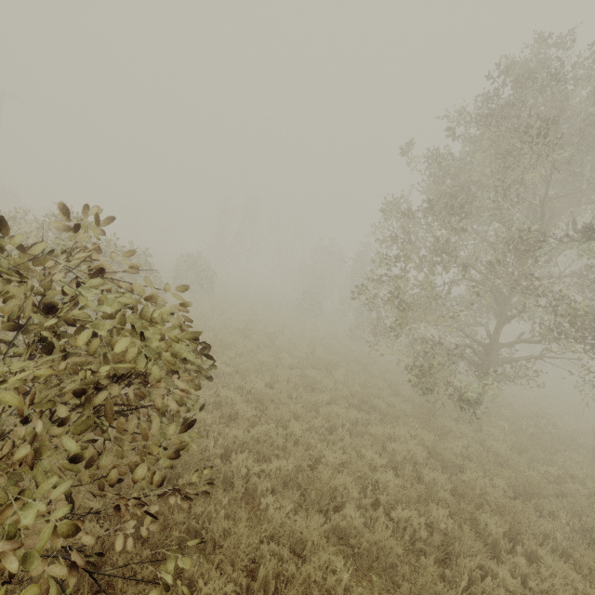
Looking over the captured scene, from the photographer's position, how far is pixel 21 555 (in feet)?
5.37

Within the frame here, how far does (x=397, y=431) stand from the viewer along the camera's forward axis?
748 centimetres

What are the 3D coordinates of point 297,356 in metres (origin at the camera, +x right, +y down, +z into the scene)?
(0.02, 2.52, 12.68)

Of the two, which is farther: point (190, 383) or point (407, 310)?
point (407, 310)

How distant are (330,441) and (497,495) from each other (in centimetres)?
337

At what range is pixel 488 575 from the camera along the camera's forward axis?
4.62m

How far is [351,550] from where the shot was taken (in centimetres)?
420

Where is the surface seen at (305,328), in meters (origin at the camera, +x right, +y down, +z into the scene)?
(0.48, 1.90, 18.14)

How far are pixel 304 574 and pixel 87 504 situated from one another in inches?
122

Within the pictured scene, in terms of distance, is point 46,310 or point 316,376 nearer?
point 46,310

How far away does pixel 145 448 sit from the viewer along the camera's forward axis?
255 cm

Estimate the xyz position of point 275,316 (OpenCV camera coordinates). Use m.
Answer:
(-1.37, 1.19, 18.64)

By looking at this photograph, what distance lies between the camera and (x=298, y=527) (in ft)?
14.5

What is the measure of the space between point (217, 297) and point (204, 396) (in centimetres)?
1353

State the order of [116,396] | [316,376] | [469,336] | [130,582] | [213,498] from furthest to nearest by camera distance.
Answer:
[469,336] → [316,376] → [213,498] → [130,582] → [116,396]

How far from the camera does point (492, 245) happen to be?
1002 cm

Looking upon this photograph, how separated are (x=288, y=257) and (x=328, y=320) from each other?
21218mm

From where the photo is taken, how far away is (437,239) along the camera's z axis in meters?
8.91

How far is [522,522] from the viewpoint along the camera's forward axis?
17.9 feet

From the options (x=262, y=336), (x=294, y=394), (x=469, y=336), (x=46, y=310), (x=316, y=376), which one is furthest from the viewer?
(x=262, y=336)

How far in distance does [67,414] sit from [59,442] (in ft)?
2.16

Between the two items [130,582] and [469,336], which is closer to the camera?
[130,582]

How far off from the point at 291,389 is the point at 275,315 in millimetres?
10023
